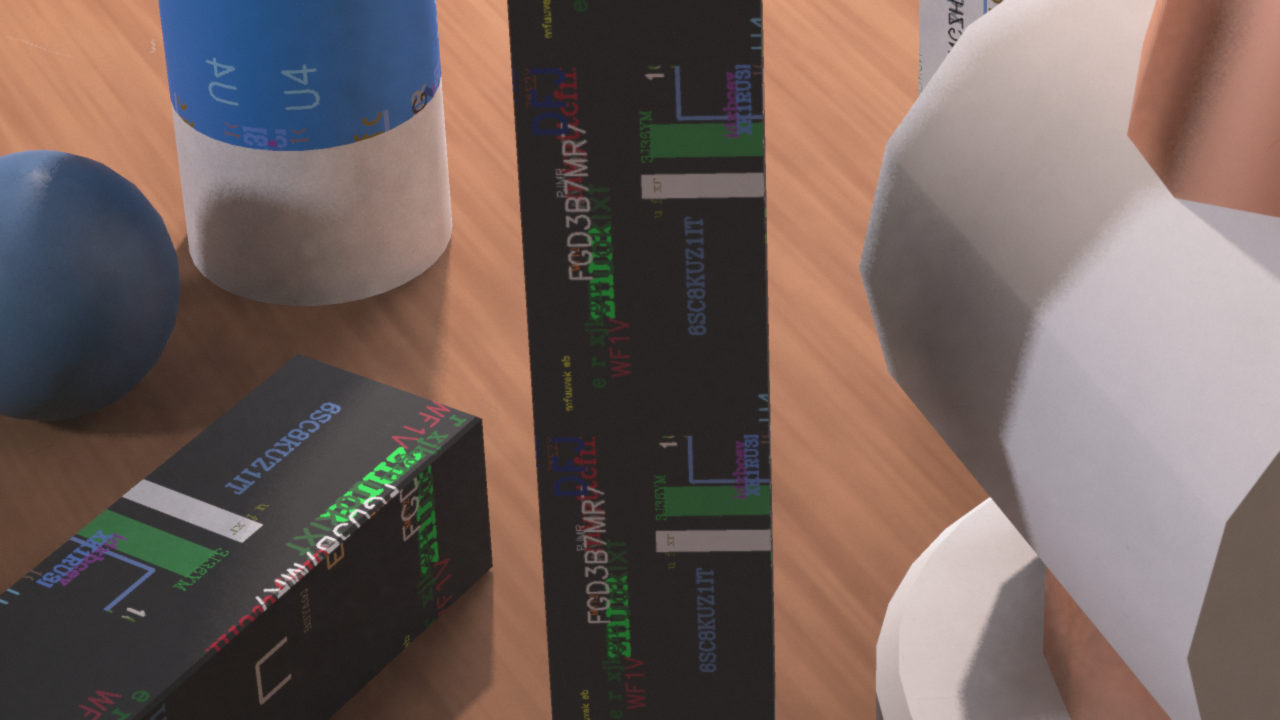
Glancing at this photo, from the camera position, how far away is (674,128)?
569 millimetres

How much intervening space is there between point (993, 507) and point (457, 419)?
4.15 inches

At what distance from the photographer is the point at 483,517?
0.733 metres

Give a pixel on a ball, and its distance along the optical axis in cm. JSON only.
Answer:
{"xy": [78, 285], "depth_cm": 75.5}

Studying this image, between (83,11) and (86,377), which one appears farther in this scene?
(83,11)

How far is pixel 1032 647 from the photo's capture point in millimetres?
660

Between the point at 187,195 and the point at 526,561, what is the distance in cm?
13.8

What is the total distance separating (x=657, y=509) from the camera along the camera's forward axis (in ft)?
2.002

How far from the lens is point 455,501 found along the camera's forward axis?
0.721 meters

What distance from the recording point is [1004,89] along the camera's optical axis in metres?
0.620

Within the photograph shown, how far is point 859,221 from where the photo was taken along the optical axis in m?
0.844

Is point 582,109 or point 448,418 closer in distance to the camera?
point 582,109

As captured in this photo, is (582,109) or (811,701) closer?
(582,109)

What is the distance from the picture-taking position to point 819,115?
2.898 ft

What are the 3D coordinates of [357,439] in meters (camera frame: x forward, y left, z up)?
(0.716, 0.054, -0.015)

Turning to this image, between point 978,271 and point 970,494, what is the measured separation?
151 mm

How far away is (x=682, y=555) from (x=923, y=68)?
174mm

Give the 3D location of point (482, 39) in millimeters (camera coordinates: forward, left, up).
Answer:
(919, 39, 79)
